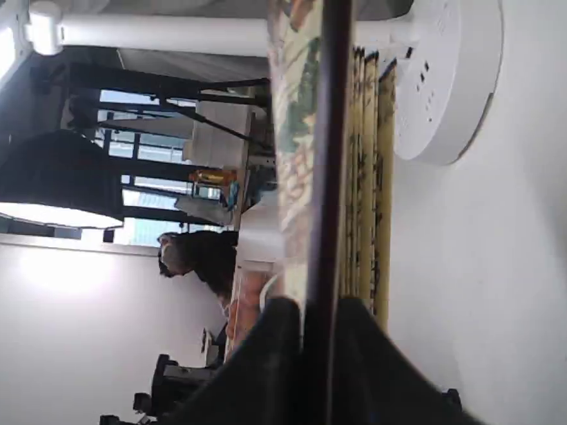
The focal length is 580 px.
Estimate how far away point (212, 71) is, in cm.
247.0
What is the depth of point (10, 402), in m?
3.426
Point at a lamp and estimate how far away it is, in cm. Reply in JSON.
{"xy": [57, 181], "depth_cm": 340.9}
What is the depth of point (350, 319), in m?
0.103
